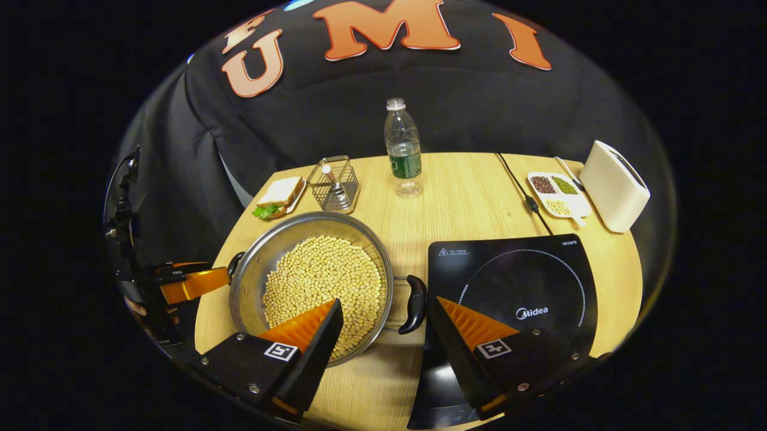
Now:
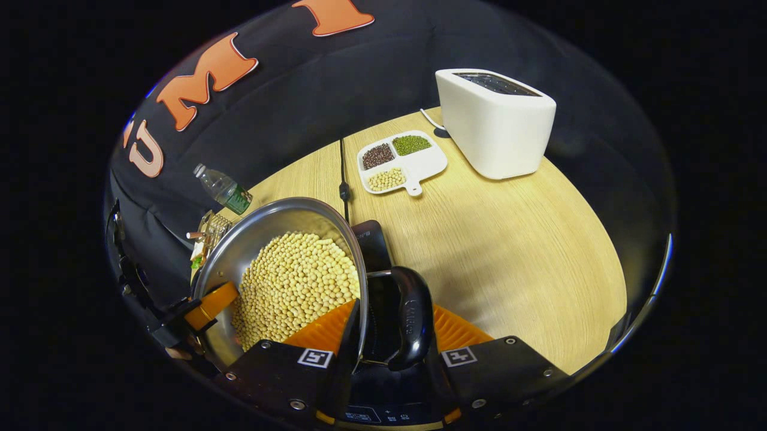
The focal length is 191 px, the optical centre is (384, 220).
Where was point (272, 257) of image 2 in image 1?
[307, 252]
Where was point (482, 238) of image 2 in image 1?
hidden
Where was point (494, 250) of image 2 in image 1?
hidden
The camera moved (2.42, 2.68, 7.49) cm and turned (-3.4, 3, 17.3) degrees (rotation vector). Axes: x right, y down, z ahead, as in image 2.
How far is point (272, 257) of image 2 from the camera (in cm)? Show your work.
Match in image 1: (307, 252)
Lens distortion: too large to triangulate
Depth by eye ≈ 20.6 cm
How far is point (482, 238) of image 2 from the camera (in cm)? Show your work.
Match in image 1: hidden, so can't triangulate
Depth by eye ≈ 20.5 cm
